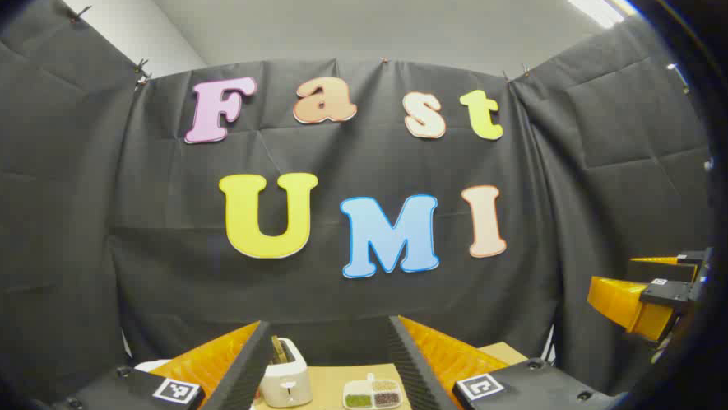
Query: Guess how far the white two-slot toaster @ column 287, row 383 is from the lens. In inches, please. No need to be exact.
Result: 20 inches
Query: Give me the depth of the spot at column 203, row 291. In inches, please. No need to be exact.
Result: 32 inches
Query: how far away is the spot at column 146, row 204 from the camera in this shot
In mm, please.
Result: 801 millimeters
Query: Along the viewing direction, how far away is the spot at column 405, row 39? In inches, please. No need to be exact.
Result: 79 inches
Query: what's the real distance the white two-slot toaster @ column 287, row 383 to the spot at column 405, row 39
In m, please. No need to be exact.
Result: 2.81 meters
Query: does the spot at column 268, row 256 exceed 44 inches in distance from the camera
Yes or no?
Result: No
